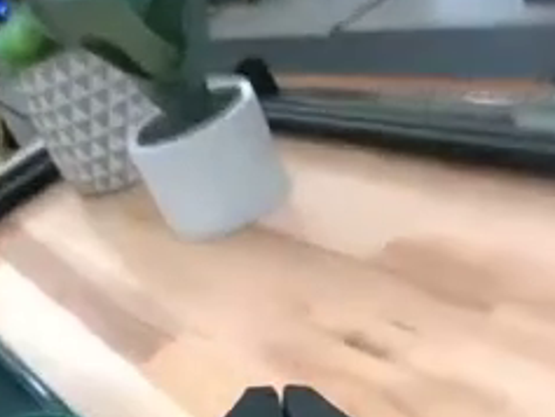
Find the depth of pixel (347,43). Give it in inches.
148.9

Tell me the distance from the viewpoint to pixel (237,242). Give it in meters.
0.506

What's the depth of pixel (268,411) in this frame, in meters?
0.093

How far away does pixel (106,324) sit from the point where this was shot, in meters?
0.473

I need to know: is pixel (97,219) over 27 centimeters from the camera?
Yes

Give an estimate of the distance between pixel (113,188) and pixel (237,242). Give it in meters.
0.222

